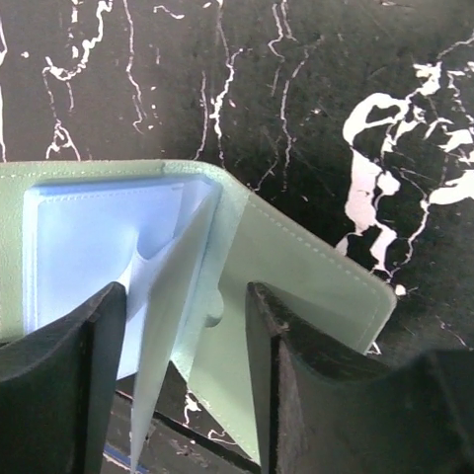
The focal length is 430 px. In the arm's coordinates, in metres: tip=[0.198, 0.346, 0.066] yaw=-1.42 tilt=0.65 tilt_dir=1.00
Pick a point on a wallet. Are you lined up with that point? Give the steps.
Wallet: pixel (152, 224)
Spot straight below the gripper: (206, 272)
Gap right in the picture ≈ -0.014 m
Gap up in the picture ≈ 0.021 m
Picture right, in the arm's axes = (cos(yaw), sin(yaw)) = (cos(-1.42), sin(-1.42)) = (0.150, -0.989)
Picture up, in the arm's axes = (-sin(yaw), cos(yaw)) = (0.989, 0.150)
Move = gap right × picture right + gap up × picture up = -0.014 × (0.150, -0.989) + 0.021 × (0.989, 0.150) = (0.019, 0.017) m
Goal = tip + move = (0.198, 0.346) + (0.019, 0.017) = (0.217, 0.363) m
Length of the move = √(0.019² + 0.017²) = 0.025 m
Lined up (within 0.02 m)? 0.025 ≥ 0.02, so no
